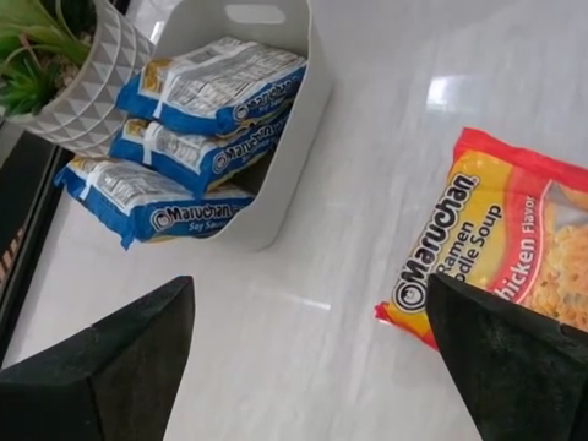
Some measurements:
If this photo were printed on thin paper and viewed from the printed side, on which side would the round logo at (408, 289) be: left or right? Right
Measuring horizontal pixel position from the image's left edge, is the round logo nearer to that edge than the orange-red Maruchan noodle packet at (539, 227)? Yes
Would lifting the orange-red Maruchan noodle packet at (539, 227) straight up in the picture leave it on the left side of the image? No
